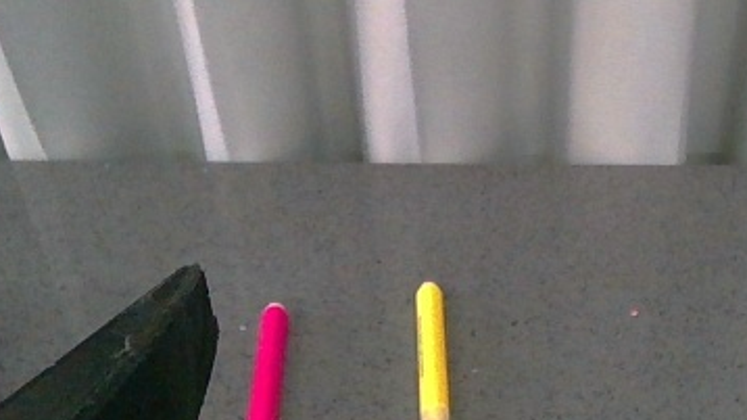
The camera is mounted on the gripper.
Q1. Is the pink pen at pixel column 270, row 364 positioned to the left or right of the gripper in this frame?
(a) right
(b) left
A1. b

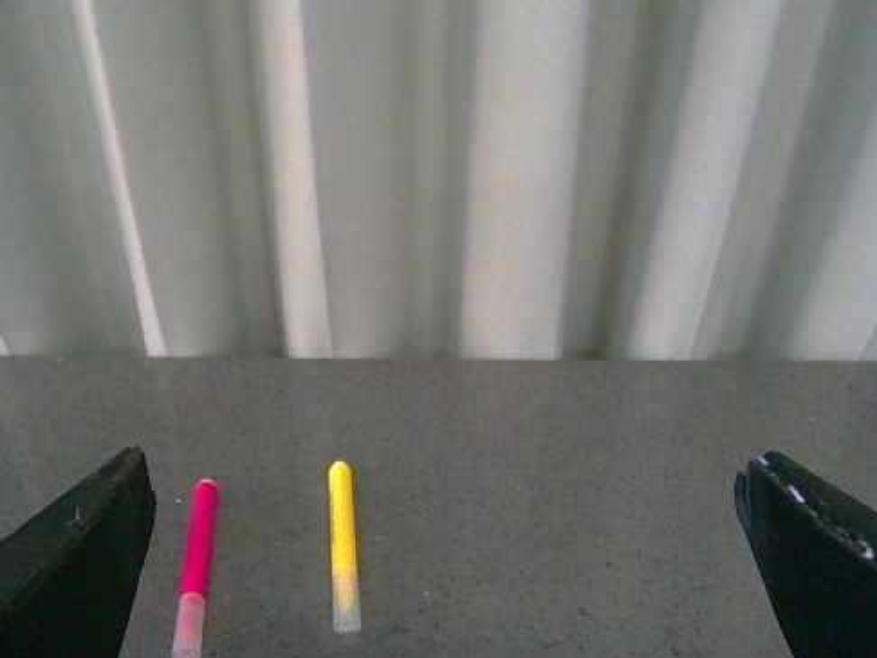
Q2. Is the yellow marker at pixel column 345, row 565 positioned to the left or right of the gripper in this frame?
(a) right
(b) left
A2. b

